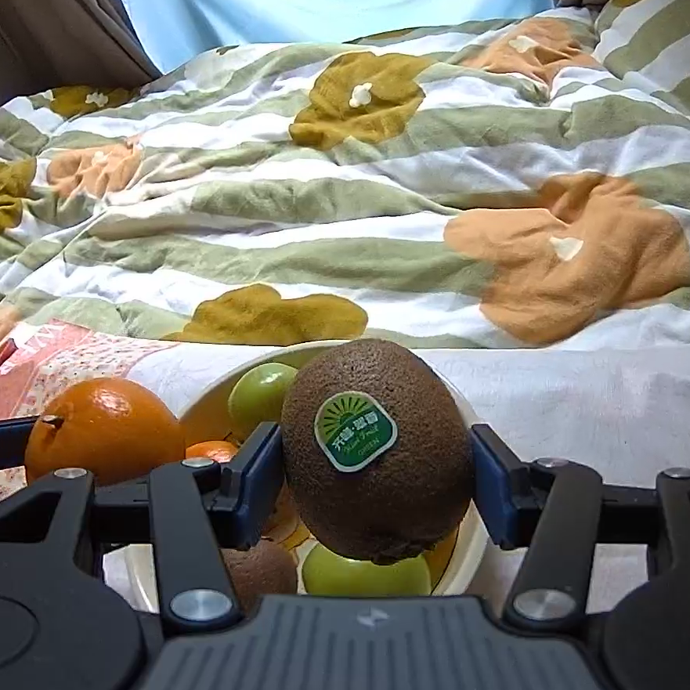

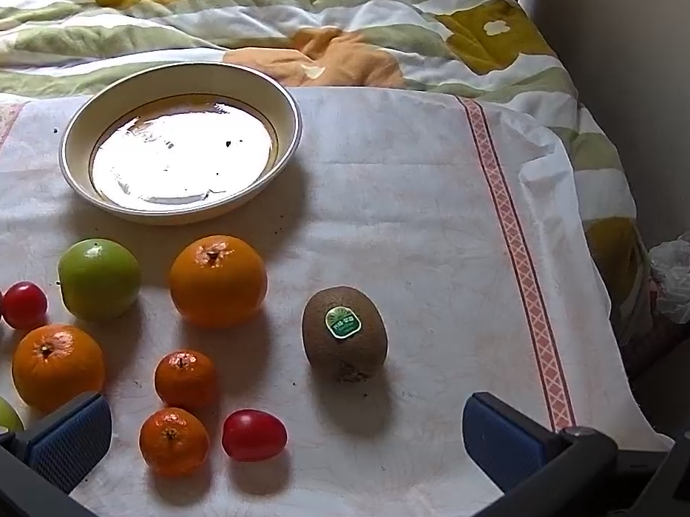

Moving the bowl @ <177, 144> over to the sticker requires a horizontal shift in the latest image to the right.
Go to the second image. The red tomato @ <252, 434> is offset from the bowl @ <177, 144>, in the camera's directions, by 7 cm right, 20 cm down and 17 cm back.
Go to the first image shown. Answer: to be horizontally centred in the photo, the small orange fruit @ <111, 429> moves right.
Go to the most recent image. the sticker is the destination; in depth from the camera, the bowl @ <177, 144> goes closer
